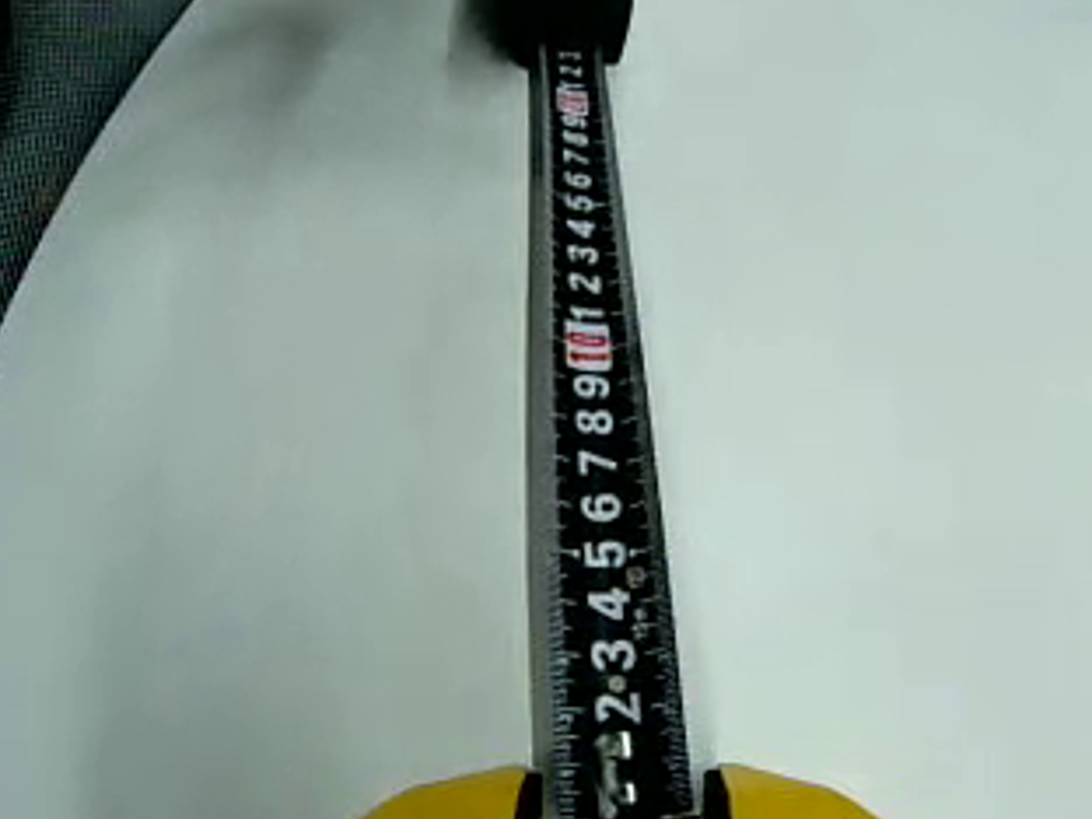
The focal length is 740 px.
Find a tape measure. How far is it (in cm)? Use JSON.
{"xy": [621, 771], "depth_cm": 11.1}
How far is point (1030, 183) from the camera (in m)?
0.227
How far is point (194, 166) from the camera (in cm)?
21.9
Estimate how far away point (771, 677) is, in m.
0.141
